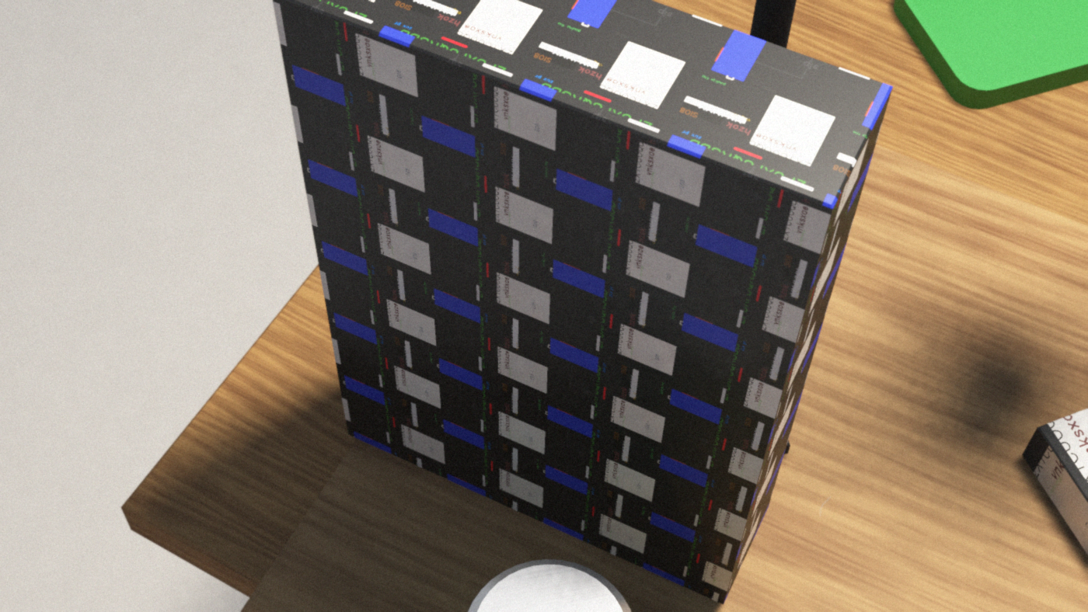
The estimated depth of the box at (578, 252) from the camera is 555 millimeters.
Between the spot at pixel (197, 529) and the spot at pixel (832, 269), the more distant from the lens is the spot at pixel (197, 529).
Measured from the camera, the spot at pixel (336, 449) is 765 millimeters away.
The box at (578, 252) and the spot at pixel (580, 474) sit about 160 millimeters from each other.
